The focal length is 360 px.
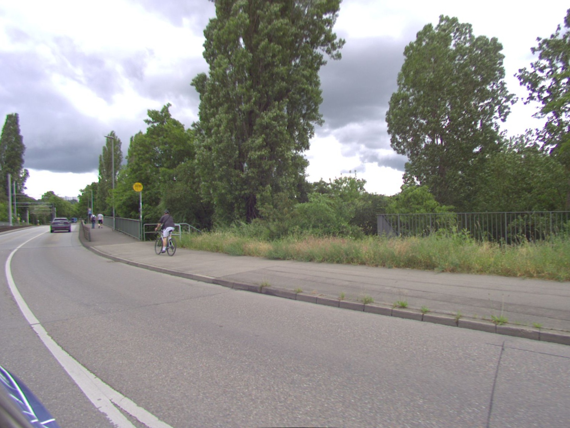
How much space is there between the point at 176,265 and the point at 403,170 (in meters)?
32.1

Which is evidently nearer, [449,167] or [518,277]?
[518,277]

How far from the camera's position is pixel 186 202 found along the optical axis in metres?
23.3

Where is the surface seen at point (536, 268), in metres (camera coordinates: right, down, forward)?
(5.59, 1.17, 7.67)

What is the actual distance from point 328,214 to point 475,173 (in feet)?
80.5

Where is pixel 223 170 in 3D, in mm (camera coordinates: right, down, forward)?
(-3026, -2107, 17796)

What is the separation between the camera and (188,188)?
914 inches

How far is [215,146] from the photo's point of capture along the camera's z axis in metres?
17.8

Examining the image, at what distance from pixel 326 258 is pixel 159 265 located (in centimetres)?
529

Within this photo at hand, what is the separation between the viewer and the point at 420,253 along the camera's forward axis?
8998mm

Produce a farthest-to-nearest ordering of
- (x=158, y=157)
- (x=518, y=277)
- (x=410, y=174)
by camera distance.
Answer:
(x=410, y=174) > (x=158, y=157) > (x=518, y=277)

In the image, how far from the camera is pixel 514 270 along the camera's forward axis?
7928 millimetres

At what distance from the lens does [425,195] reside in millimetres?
21267

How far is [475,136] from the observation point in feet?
93.6

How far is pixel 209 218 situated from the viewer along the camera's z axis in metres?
23.8

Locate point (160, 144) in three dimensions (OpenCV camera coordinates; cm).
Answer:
(-1036, -557, 2998)

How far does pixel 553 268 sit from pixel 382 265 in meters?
3.79

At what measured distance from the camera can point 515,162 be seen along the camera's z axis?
123ft

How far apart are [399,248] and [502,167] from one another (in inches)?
1290

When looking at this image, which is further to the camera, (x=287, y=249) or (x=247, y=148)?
(x=247, y=148)

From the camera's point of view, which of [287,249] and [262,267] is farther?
[287,249]

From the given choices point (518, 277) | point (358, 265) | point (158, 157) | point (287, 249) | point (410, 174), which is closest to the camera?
point (518, 277)

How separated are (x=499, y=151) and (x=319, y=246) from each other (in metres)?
27.5
